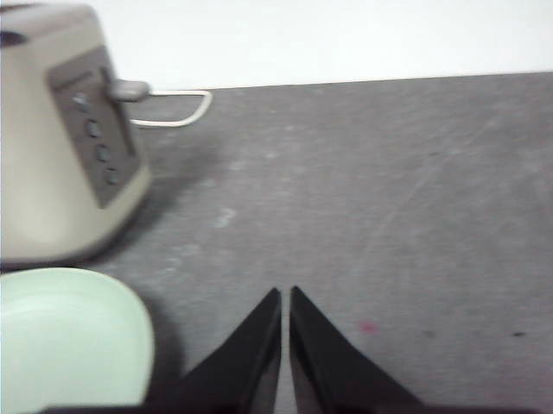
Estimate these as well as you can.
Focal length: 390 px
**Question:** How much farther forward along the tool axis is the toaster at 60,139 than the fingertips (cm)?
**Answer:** approx. 16.6 cm

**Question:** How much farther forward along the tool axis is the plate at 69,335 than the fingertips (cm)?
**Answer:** approx. 10.6 cm

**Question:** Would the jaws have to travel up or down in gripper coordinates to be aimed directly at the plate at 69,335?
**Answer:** down

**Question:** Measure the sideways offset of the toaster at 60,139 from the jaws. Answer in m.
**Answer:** left: 0.155 m

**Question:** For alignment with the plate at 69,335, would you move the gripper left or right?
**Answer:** left

